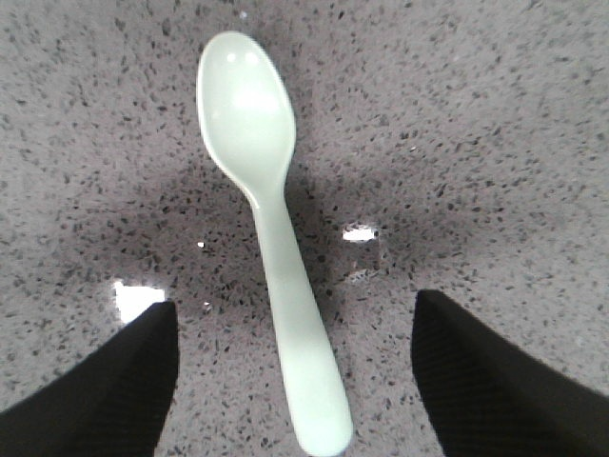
i need the depth for the point at (341, 369)
Use cm. Leave out the unit.
19.3
i need the depth for the point at (264, 433)
Use cm. Leave out the unit.
19.2
i need the depth for the point at (435, 167)
Use cm. Leave out the unit.
19.1
